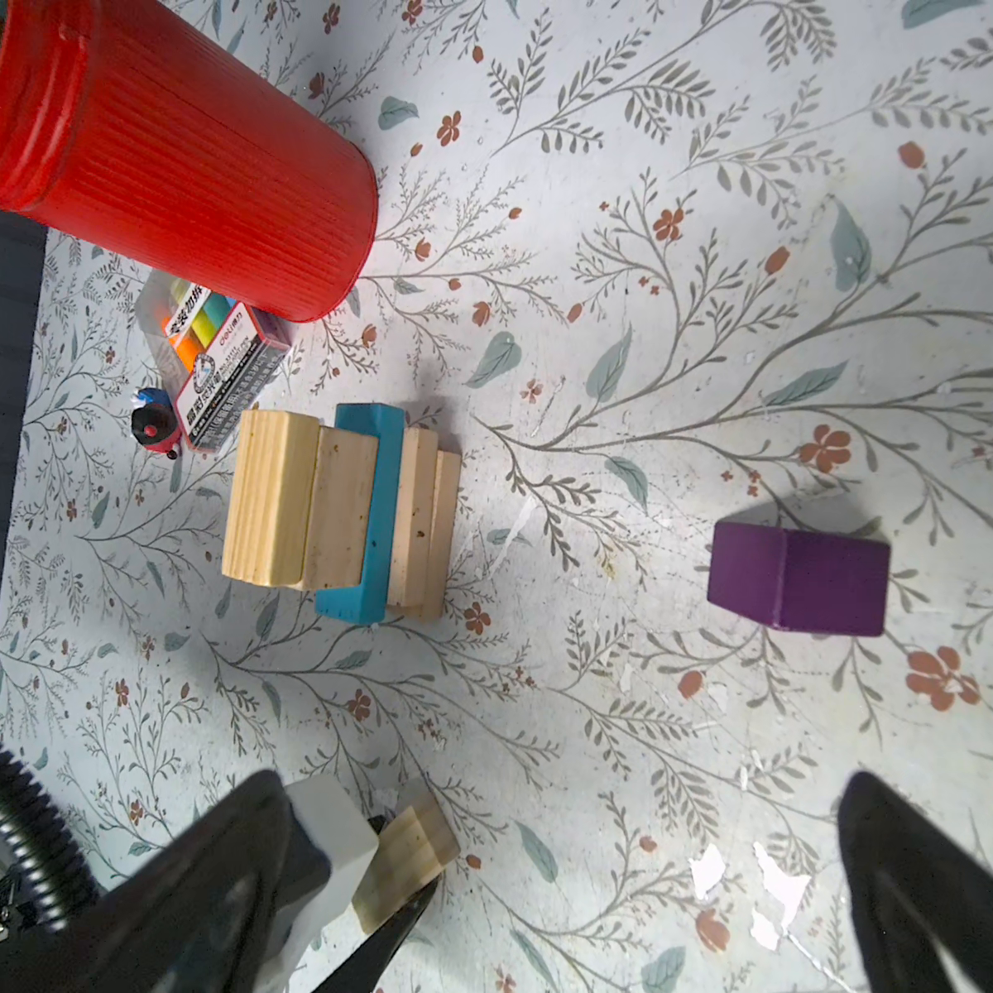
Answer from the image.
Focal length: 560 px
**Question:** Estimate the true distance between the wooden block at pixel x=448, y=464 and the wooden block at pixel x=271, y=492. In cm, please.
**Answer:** 8.1 cm

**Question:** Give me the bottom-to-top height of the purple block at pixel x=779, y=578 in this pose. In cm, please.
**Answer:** 3.0 cm

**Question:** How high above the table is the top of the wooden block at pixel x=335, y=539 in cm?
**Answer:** 7.0 cm

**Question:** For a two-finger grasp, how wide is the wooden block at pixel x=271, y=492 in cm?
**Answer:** 3.1 cm

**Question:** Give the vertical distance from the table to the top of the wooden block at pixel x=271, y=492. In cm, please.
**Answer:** 8.7 cm

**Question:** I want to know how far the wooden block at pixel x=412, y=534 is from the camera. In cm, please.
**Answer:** 24.9 cm

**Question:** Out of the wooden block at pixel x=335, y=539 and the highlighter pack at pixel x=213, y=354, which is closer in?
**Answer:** The wooden block

